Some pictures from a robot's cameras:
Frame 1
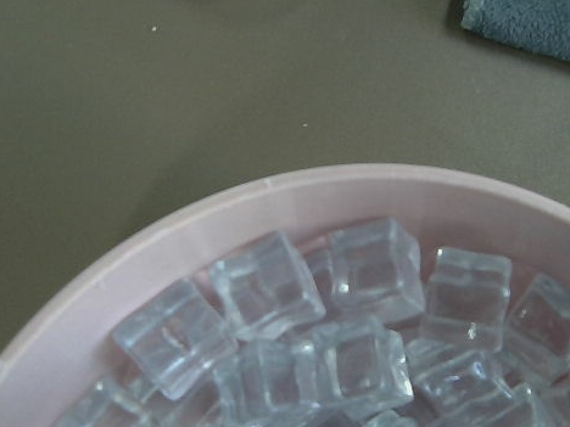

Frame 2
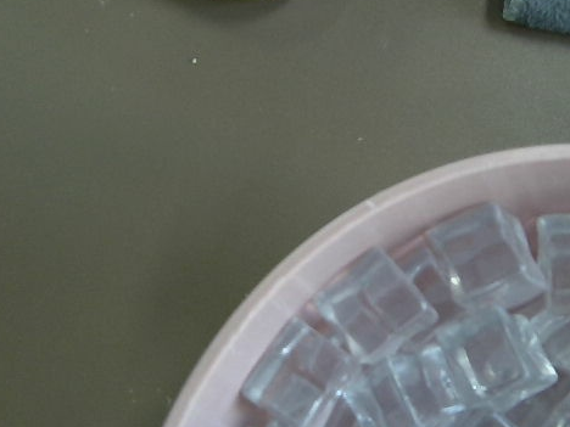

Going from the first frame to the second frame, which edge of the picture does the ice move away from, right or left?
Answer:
left
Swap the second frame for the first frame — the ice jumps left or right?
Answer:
left
